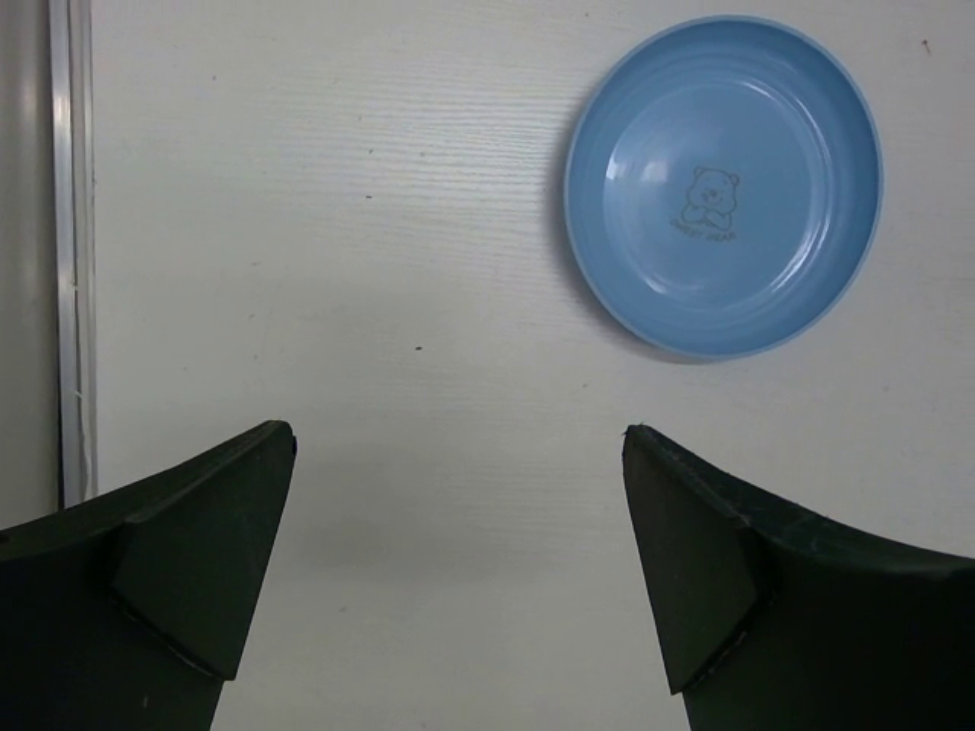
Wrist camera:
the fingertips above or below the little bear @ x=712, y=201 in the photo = below
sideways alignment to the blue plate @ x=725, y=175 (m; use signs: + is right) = 0.16
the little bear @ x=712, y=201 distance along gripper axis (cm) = 24
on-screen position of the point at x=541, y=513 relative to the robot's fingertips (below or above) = below
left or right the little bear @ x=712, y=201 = right
